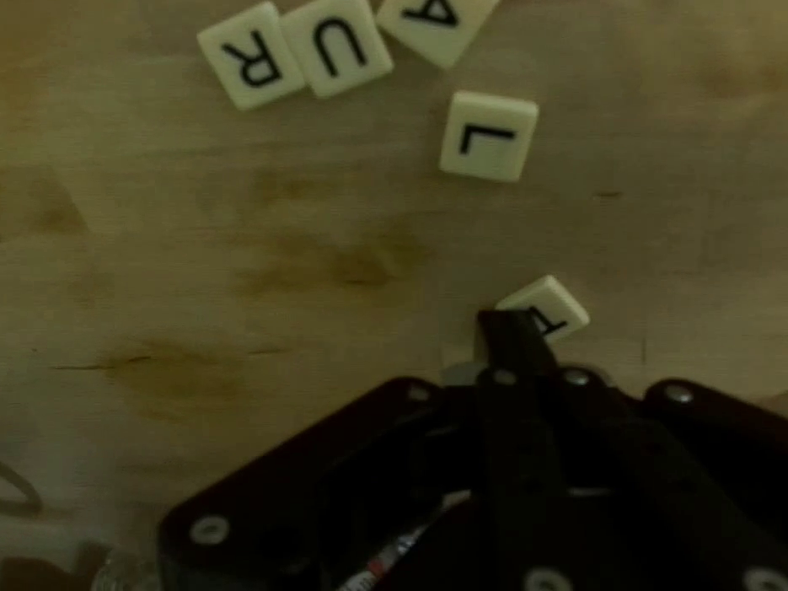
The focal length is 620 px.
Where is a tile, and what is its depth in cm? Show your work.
Position in the image: (329, 29)
Opposite edges: (298, 60), (375, 26)
Apparent size = sqrt((375 - 298)**2 + (60 - 26)**2) = 84 px
True size ~ 1.8 cm
Depth = focal length * true size / apparent size = 620 * 1.8 / 84 = 13.3 cm
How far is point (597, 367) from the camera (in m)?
0.18
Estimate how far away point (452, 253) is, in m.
0.17
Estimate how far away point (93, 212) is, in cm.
17.3
